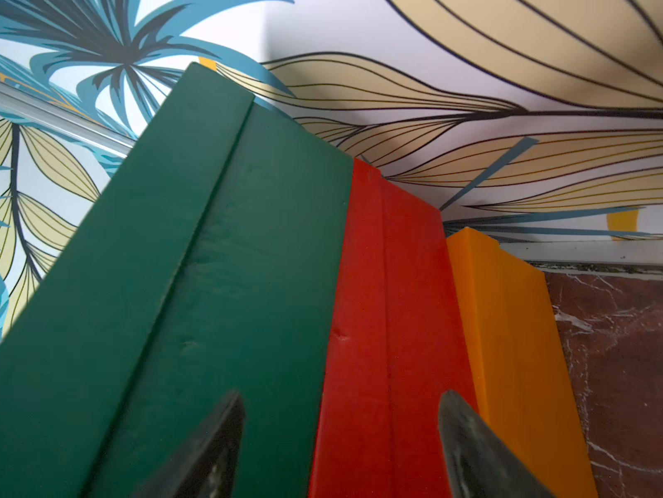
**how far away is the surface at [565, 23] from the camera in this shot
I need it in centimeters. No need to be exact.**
12 centimeters

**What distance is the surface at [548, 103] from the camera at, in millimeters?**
160 millimeters

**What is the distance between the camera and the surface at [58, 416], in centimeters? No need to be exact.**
9 centimeters

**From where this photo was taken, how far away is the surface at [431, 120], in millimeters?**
210 millimeters

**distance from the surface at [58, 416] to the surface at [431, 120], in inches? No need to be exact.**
10 inches

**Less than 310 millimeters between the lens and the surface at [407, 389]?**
Yes

